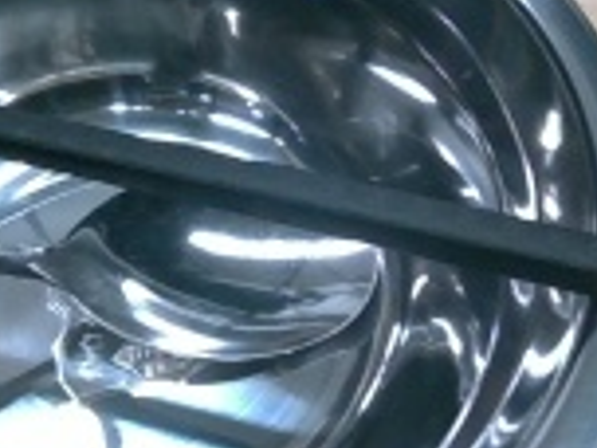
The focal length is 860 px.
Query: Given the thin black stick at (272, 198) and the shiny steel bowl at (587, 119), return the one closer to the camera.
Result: the thin black stick
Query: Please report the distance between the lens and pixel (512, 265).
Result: 9.1 cm
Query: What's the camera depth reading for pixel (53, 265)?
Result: 13.1 cm
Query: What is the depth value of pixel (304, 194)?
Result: 8.8 cm
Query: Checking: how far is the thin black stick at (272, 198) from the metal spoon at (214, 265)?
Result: 4.6 cm
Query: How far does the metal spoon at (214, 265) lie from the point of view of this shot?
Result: 13.3 cm
